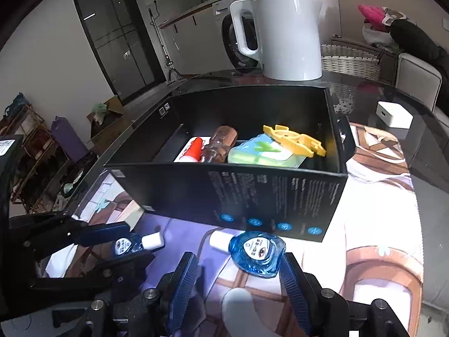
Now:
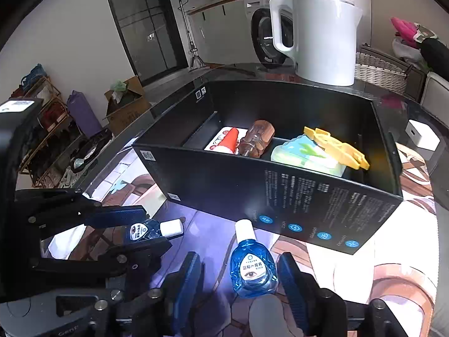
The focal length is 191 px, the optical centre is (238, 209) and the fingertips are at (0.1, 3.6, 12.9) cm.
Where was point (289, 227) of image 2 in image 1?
[249, 222]
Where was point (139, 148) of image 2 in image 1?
[111, 168]
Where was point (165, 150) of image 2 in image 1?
[135, 167]
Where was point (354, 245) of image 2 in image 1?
[317, 232]
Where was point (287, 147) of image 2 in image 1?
[242, 148]
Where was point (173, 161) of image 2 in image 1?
[143, 176]
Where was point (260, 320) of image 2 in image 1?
[232, 314]
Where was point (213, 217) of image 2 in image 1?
[184, 222]
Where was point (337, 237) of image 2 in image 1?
[297, 226]
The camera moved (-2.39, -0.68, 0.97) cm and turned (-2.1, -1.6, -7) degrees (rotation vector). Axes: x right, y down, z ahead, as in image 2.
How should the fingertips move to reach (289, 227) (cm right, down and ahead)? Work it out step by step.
Match in image 1: (249, 222)
Lens distortion: small
With the camera's turn undone = (249, 222) rotated by (2.1, 1.6, 7) degrees = (253, 217)
Parallax in x = 253 - 289 = -36 px
Pixels from centre = 253 - 238 = 15 px
Depth = (focal length · move right - pixels from centre · move ahead) / parallax = (191 · (-2.39) - 15 · 0.97) / (-36) = (-456.49 - 14.55) / (-36) = -471.04 / (-36) = 13.1 cm
Right of the camera = (x - centre x) · depth / focal length = (289 - 238) · 13.1 / 191 = 3.5 cm
Down from the camera = (y - centre y) · depth / focal length = (227 - 209) · 13.1 / 191 = 1.2 cm
From the fingertips = (right, down, depth) - fingertips = (3.5, 1.2, 13.1) - (0.1, 3.6, 12.9) = (3.4, -2.4, 0.2) cm
Between the fingers? no
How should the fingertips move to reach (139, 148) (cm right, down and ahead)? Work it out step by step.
Match in image 1: (111, 168)
Lens distortion: too large to triangulate
Estimated depth ≈ 12.1 cm
Right of the camera ≈ -7.3 cm
Down from the camera ≈ -4.5 cm
From the fingertips = (right, down, depth) - fingertips = (-7.3, -4.5, 12.1) - (0.1, 3.6, 12.9) = (-7.4, -8.1, -0.8) cm
Between the fingers? no
